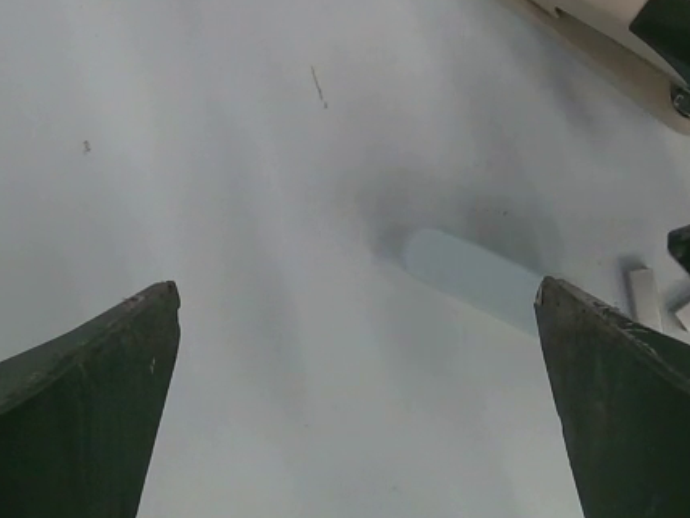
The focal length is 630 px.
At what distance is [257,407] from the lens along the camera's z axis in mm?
350

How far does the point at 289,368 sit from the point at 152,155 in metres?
0.14

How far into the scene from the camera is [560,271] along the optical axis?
1.090 feet

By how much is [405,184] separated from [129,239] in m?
0.16

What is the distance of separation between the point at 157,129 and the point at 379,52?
132 mm

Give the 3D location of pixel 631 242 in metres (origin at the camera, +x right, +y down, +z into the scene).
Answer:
(0.152, -0.009, 0.329)

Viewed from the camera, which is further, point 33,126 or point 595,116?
point 33,126

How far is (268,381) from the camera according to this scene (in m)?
0.35

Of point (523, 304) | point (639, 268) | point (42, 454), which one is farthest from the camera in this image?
point (639, 268)

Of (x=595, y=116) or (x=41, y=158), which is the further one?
(x=41, y=158)

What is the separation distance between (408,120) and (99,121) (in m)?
0.18

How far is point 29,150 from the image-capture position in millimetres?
362

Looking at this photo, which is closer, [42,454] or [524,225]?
[42,454]

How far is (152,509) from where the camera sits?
0.36m

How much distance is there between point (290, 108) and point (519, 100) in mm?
125

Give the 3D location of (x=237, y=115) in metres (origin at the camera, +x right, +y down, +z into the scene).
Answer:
(-0.060, -0.080, 0.349)

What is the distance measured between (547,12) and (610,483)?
280 mm

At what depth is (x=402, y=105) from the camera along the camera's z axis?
0.34 metres

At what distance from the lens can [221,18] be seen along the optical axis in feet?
1.15

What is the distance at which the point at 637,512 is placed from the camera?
10.2 centimetres

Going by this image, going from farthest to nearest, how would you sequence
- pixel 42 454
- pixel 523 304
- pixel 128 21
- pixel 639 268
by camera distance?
pixel 128 21
pixel 639 268
pixel 523 304
pixel 42 454

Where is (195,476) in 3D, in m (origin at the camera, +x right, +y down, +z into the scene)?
(-0.082, 0.119, 0.354)

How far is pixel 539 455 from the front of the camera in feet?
1.10
